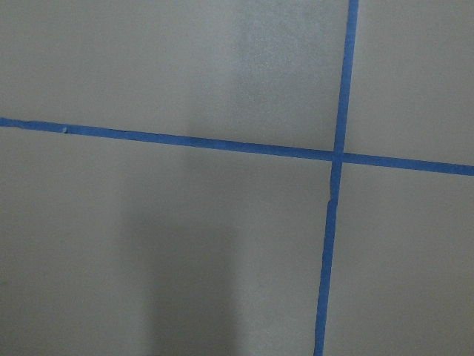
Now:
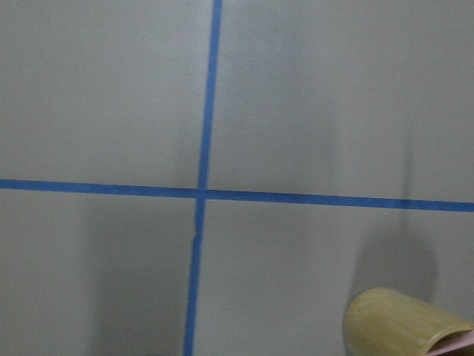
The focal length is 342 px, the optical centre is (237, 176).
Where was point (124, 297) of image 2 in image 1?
[258, 257]
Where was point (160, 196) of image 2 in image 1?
[295, 157]
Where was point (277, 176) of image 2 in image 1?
[420, 141]
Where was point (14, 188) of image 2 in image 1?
[150, 144]
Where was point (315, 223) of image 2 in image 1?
[460, 192]
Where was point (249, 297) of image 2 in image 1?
[386, 264]
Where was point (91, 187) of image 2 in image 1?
[225, 145]
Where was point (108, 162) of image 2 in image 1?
[242, 120]
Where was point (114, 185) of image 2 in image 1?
[248, 145]
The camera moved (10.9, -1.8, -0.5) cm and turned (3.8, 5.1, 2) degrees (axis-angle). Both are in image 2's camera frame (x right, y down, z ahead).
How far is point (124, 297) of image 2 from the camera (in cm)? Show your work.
In image 1: (258, 257)
Lens distortion: small
With the camera's turn undone = (258, 257) rotated by (-3.8, -5.1, -2) degrees = (231, 281)
Shift in x = 231 - 124 = 107 px
Pixels from centre = 231 - 237 = -6 px
Depth = (focal length * move right - pixels from centre * move ahead) / shift = (342 * 10.9 - (-6) * (-0.5)) / 107 = (3727.8 - 3) / 107 = 3724.8 / 107 = 34.8 cm
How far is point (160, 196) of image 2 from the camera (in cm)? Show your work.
In image 1: (295, 157)
Lens distortion: small
With the camera's turn undone = (295, 157) rotated by (-3.8, -5.1, -2) degrees = (264, 178)
Shift in x = 264 - 160 = 104 px
Pixels from centre = 264 - 237 = 27 px
Depth = (focal length * move right - pixels from centre * move ahead) / shift = (342 * 10.9 - 27 * (-0.5)) / 104 = (3727.8 - (-13.5)) / 104 = 3741.3 / 104 = 36.0 cm
